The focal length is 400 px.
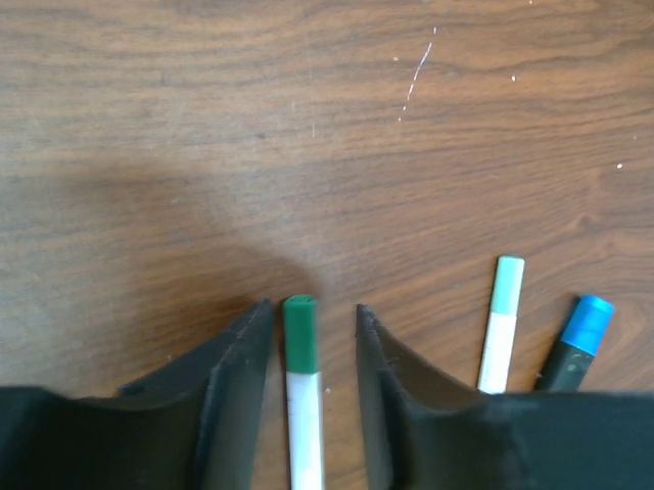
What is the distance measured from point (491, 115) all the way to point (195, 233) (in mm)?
149

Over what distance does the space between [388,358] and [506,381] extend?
0.173 metres

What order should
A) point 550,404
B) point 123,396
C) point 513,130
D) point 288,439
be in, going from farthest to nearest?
point 513,130 > point 288,439 > point 123,396 > point 550,404

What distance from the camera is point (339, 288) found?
174 mm

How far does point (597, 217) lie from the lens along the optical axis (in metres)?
0.243

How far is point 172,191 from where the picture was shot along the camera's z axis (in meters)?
0.139

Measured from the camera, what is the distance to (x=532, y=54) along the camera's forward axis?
200mm

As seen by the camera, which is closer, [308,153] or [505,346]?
[308,153]

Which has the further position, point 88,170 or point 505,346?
point 505,346

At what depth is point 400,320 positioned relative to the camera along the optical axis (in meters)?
0.191

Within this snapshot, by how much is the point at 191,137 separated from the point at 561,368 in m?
0.234

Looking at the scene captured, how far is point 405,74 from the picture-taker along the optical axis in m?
0.171

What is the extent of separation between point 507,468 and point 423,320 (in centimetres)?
16.8

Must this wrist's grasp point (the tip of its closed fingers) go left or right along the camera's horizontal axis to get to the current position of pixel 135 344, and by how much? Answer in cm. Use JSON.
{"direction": "left", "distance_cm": 6.3}

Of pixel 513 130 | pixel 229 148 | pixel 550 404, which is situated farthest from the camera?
pixel 513 130

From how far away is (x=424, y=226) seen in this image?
0.616 feet

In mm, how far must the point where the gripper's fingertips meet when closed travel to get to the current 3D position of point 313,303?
9

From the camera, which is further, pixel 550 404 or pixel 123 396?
pixel 123 396

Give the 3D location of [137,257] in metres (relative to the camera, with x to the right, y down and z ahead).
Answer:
(-0.068, 0.003, 0.138)

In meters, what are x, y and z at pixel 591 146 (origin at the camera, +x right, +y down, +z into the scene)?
(0.150, -0.060, 0.230)

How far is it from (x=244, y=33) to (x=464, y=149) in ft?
0.363

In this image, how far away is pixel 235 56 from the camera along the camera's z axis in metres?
0.141

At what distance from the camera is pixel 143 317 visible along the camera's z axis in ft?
0.464

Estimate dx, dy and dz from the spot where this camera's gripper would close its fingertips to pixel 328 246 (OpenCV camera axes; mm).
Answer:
(6, -25, 20)

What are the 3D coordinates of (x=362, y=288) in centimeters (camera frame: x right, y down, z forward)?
(1.3, 1.8, 17.9)

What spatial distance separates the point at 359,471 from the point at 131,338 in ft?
0.416

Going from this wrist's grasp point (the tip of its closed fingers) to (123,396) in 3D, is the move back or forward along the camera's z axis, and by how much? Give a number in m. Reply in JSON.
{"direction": "back", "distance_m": 0.080}
